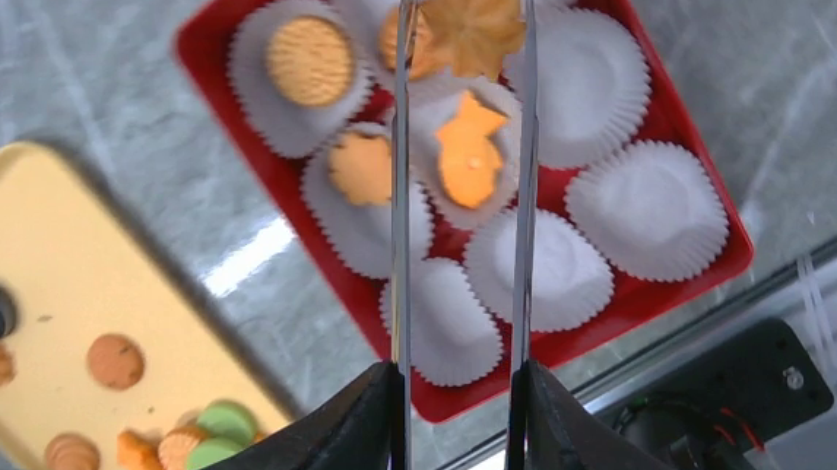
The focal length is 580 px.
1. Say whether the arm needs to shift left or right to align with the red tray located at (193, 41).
left
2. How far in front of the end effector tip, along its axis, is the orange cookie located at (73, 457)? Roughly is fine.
about 11 centimeters
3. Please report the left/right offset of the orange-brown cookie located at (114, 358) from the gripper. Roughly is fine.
left by 26 centimeters
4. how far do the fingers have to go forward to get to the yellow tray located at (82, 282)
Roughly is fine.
about 19 centimeters
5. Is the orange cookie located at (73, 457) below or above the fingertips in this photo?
below
